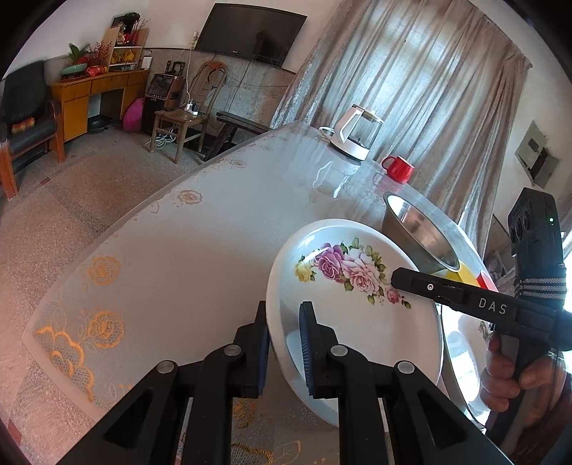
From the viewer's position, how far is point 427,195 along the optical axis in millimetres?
1616

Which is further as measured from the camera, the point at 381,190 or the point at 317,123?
the point at 317,123

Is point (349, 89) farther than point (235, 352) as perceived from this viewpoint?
Yes

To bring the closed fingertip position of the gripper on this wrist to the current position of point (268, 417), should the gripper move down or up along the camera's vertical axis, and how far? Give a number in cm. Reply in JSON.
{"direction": "down", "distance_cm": 6.7}

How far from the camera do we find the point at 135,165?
1.453 meters

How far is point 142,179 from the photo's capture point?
1379mm

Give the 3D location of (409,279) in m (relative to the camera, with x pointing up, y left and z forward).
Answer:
(-0.025, -0.104, 0.162)

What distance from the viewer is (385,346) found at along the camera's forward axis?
0.149m

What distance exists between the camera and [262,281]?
17.8cm

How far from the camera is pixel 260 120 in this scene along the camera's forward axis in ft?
5.990

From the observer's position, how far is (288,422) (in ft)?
0.348

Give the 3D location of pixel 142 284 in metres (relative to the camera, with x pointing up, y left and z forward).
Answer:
(-0.024, 0.101, 0.131)

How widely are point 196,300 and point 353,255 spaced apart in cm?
12.7

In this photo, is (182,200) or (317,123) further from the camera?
(317,123)

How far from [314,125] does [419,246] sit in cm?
184.1

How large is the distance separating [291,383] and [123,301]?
11.8cm

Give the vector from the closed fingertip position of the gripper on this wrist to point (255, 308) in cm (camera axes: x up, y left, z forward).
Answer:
(-0.9, 2.1, 2.7)

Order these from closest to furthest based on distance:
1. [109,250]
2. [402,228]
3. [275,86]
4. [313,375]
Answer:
1. [313,375]
2. [109,250]
3. [402,228]
4. [275,86]

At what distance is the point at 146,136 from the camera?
1839 mm

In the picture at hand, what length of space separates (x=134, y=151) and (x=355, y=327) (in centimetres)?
229.7

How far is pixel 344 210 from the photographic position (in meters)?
0.333

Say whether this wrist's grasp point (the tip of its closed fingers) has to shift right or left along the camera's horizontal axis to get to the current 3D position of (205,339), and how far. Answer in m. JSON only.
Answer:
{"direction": "left", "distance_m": 0.050}

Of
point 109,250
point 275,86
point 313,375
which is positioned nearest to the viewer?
point 313,375

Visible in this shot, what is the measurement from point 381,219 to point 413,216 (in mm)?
62

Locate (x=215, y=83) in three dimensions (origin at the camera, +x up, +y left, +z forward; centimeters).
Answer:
(159.5, 66.6, 158.8)

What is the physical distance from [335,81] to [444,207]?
1.441m

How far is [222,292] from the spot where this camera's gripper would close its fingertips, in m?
0.052
